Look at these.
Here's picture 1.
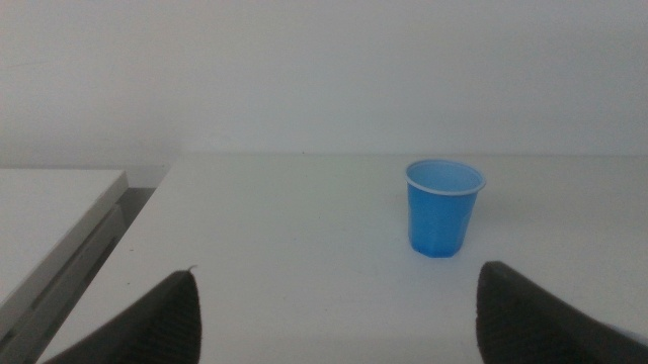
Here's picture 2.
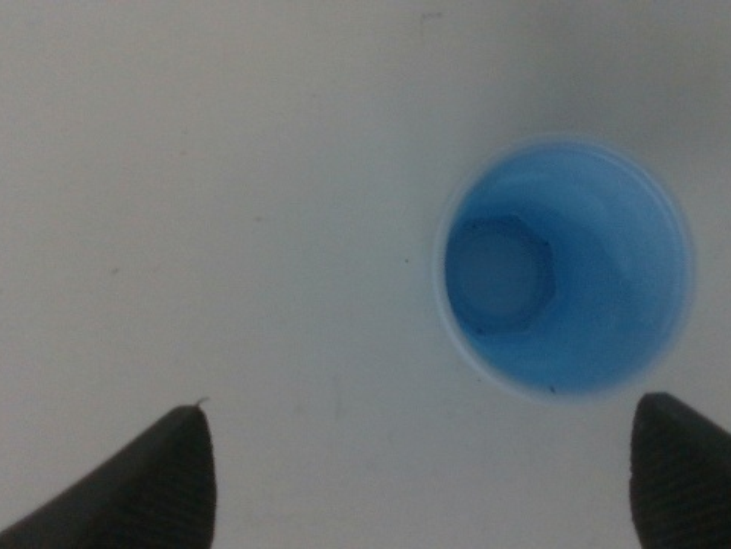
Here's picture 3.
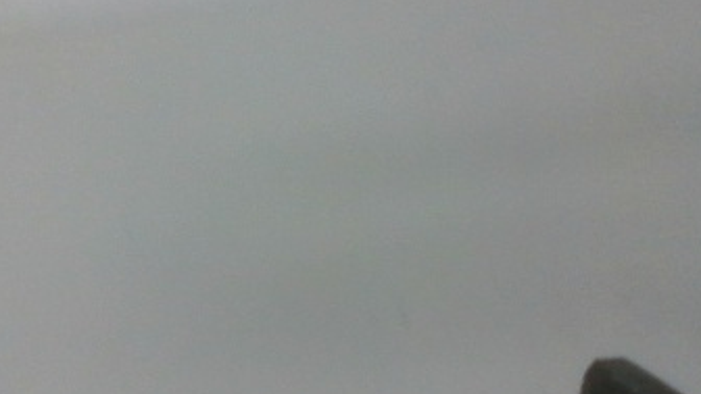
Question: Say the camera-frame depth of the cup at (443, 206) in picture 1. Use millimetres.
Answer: 395 millimeters

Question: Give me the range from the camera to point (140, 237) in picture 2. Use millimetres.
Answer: 259 millimeters

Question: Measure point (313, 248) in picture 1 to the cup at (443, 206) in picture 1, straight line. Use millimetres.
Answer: 130 millimeters

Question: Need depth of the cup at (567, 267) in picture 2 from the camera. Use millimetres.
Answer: 250 millimeters

